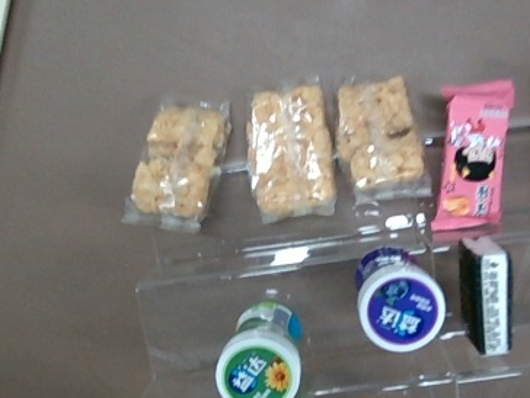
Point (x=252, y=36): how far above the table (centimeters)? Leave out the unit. 0.0
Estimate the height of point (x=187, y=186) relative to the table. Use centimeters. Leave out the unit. 5.3
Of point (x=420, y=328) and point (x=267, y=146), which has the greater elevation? point (x=420, y=328)
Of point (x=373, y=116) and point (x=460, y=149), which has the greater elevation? point (x=460, y=149)
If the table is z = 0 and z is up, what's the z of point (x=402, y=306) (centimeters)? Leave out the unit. 16.9
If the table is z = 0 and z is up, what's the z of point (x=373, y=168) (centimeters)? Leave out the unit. 5.3
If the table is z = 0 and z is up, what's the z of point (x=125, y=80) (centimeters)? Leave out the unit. 0.0
